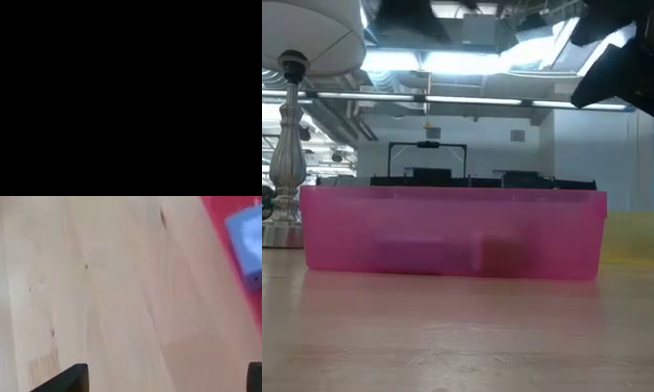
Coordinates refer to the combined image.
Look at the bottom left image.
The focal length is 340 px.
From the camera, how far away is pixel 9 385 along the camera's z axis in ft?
1.044

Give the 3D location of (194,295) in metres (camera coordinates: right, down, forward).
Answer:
(0.053, 0.002, 0.278)

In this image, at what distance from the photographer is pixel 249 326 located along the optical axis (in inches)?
9.71

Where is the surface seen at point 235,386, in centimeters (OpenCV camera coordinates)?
(7.3, 6.5, 23.1)

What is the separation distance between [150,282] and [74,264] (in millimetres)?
94

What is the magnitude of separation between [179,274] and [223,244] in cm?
4.5

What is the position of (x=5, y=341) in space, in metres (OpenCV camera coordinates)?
(-0.128, 0.049, 0.347)

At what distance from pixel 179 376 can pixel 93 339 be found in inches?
3.49

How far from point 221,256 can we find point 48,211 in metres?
0.228

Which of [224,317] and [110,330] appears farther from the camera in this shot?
[110,330]

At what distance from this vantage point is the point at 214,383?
9.36 inches

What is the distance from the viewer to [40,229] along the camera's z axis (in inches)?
16.00

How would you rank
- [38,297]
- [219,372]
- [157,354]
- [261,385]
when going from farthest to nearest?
[38,297] > [157,354] > [219,372] > [261,385]

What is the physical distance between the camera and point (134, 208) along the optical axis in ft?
1.169

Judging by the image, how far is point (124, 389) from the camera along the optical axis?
265 mm

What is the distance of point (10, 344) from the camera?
1.120ft

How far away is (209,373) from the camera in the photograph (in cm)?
24.3

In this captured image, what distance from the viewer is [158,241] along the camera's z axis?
322 millimetres

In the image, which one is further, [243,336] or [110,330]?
[110,330]

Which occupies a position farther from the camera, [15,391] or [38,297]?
[38,297]

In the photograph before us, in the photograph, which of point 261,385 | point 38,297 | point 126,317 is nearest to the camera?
point 261,385

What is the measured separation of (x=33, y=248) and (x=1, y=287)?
0.058 metres

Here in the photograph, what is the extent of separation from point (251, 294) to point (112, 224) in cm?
16.6
